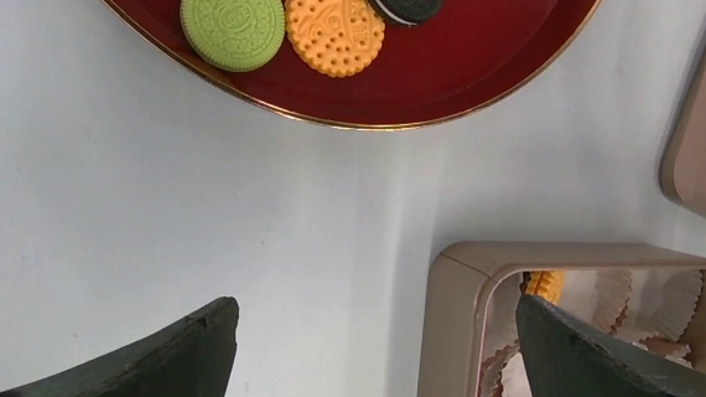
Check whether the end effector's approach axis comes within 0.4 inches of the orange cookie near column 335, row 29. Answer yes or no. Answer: No
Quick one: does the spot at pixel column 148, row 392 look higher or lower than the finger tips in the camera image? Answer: The spot at pixel column 148, row 392 is lower in the camera image.
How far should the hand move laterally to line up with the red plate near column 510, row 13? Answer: 2.9 inches right to line up with the red plate near column 510, row 13.
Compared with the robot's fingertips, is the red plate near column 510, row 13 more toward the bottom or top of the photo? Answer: The red plate near column 510, row 13 is nearer the top of the photo than the robot's fingertips.
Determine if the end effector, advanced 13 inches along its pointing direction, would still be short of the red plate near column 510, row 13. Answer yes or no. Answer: No
